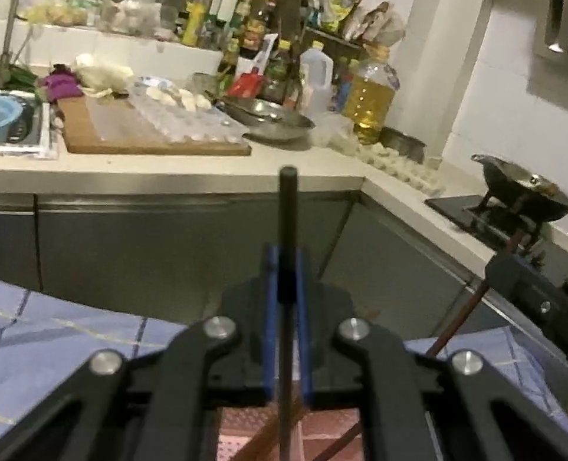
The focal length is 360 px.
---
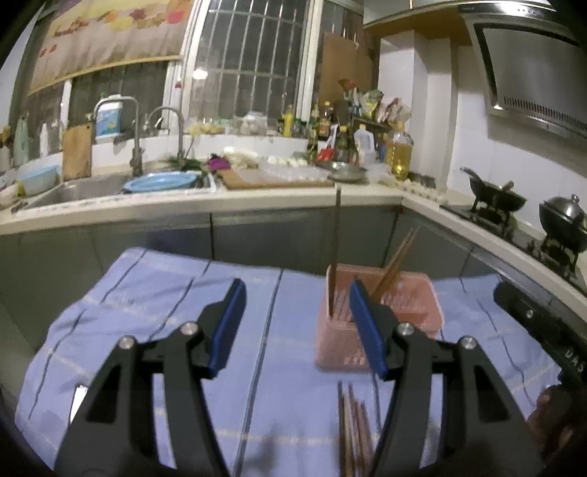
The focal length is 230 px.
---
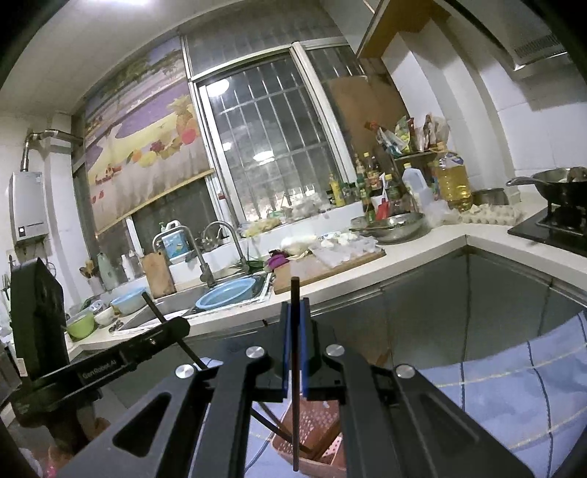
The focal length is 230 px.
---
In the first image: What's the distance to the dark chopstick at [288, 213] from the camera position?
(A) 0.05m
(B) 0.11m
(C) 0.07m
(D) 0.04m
(B) 0.11m

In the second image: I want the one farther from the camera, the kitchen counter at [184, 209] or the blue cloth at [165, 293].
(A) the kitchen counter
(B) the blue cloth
(A) the kitchen counter

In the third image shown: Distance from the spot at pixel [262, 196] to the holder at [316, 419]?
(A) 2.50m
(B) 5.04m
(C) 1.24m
(C) 1.24m

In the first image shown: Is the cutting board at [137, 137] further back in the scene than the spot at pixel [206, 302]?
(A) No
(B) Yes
(A) No

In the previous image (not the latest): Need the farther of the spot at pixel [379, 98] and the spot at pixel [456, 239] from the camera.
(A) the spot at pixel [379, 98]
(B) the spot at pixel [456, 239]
(A) the spot at pixel [379, 98]

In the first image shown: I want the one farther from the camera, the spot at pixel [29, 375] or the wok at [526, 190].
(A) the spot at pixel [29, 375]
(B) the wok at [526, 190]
(B) the wok at [526, 190]

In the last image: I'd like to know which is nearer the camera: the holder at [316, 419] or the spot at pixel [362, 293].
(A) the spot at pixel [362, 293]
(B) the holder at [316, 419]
(B) the holder at [316, 419]

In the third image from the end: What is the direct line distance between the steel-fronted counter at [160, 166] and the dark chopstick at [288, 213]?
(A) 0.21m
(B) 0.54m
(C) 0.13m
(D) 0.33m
(B) 0.54m

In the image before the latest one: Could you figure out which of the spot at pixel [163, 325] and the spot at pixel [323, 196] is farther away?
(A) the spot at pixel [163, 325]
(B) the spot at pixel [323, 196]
(B) the spot at pixel [323, 196]

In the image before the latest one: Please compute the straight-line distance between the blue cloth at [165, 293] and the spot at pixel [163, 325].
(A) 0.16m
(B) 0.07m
(B) 0.07m

